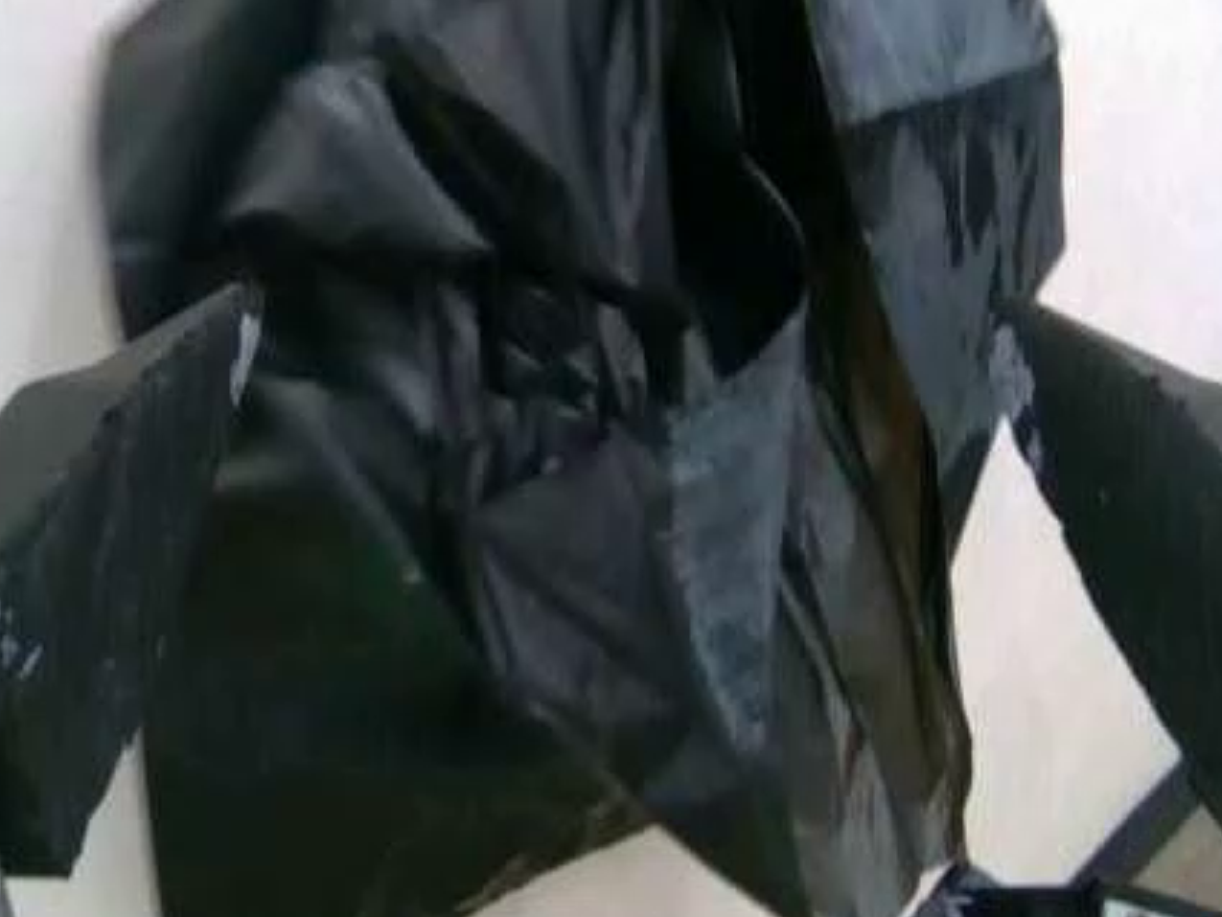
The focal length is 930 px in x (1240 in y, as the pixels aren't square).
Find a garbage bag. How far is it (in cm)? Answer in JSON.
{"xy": [714, 613], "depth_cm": 21.1}
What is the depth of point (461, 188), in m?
0.254
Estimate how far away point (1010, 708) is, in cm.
60.9
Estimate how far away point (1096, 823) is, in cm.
72.7
